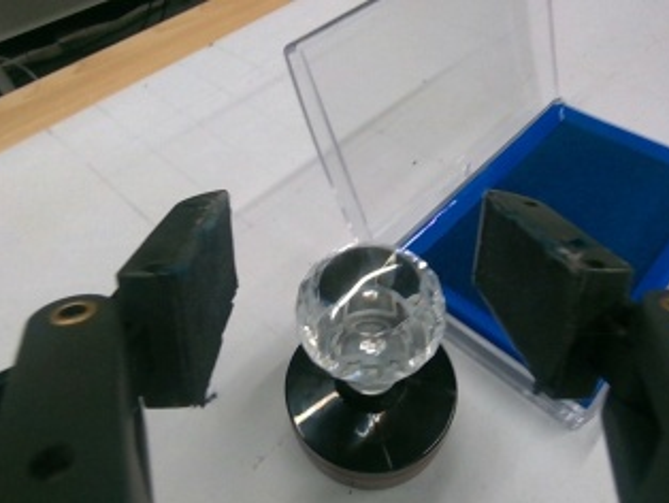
the faceted crystal knob width = 3.3 centimeters
measured depth of the faceted crystal knob = 10.4 centimeters
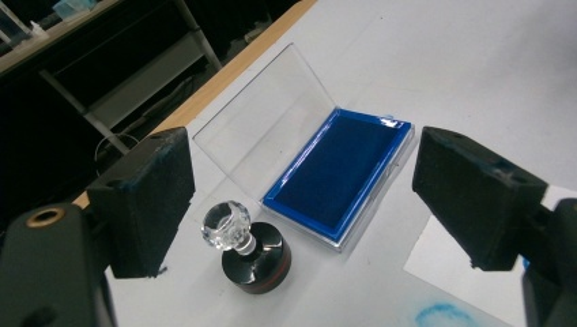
measured depth of the faceted crystal knob located at [225, 229] = 19.1 centimeters
